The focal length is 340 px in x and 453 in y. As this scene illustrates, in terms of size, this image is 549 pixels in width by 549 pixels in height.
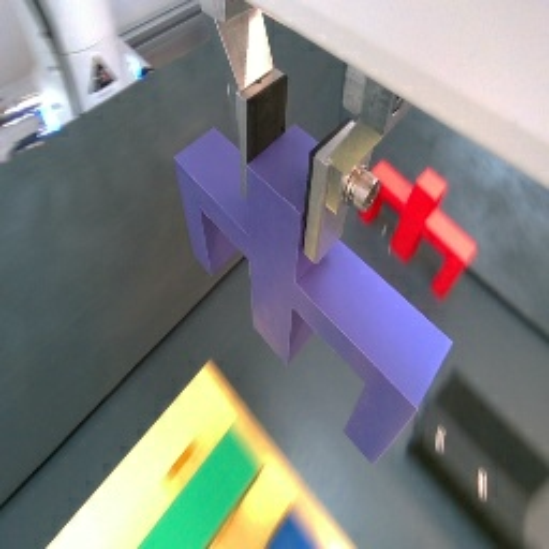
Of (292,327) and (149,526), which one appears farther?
(149,526)

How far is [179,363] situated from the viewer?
41.2 cm

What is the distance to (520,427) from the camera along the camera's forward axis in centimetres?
39.8

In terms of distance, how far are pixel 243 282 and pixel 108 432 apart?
8.42 inches

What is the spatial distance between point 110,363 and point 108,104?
0.710ft

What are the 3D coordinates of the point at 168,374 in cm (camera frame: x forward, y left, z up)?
(40.6, 12.1, -8.8)

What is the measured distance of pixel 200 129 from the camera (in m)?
0.428

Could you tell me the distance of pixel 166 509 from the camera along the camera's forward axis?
0.271 metres

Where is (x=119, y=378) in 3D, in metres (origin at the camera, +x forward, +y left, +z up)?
(0.388, 0.173, -0.088)

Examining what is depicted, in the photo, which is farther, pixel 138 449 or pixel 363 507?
pixel 363 507

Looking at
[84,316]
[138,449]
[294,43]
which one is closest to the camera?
[138,449]

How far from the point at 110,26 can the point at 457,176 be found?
1.703 ft

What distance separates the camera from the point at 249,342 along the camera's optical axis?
1.409ft

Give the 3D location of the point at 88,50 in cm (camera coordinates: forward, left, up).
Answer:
(43.3, 23.3, 22.2)

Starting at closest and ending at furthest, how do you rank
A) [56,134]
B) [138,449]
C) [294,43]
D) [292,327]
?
[292,327]
[138,449]
[56,134]
[294,43]

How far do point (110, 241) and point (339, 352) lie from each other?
0.991 feet

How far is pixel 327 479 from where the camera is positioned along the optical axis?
36.3 centimetres

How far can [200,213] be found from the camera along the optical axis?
214mm

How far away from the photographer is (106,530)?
0.938ft

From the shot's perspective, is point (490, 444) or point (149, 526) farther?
point (490, 444)

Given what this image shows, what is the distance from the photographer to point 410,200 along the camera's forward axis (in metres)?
0.443

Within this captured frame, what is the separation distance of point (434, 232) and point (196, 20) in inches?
29.42

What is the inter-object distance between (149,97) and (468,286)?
1.547ft
